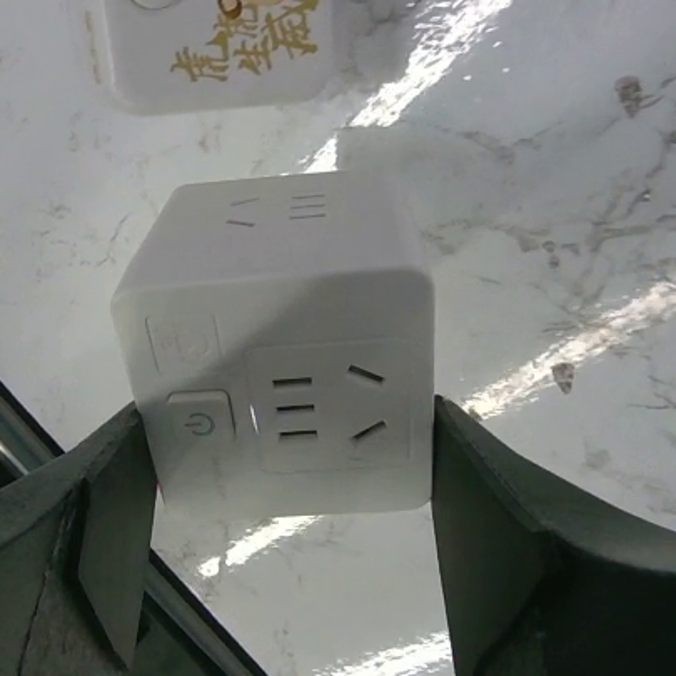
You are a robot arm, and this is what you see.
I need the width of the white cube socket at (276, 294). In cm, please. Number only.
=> 5.8
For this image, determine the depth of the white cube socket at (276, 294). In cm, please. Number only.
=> 11.7
